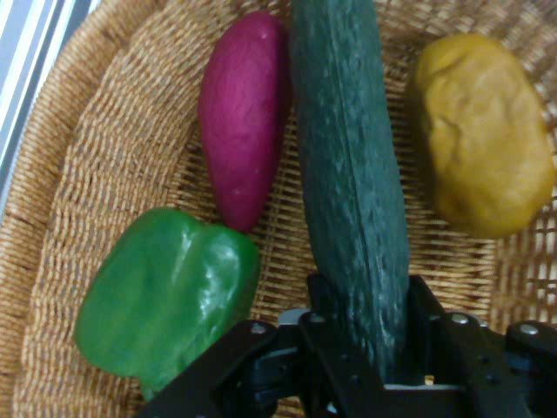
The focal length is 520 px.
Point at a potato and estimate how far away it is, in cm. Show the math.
Pixel: (244, 99)
Opposite edges: (199, 110), (283, 128)
Size in pixels = sqrt((283 - 199)**2 + (128 - 110)**2) = 86 px
Real size ~ 4.1 cm
Distance from the camera = focal length * real size / size in pixels = 520 * 4.1 / 86 = 24.8 cm
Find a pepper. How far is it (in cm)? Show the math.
Pixel: (175, 283)
Opposite edges: (126, 376), (211, 225)
Size in pixels = sqrt((211 - 126)**2 + (376 - 225)**2) = 173 px
Real size ~ 7.8 cm
Distance from the camera = focal length * real size / size in pixels = 520 * 7.8 / 173 = 23.4 cm
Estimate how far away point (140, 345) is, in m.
0.238
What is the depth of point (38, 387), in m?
0.268
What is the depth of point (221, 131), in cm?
24.1
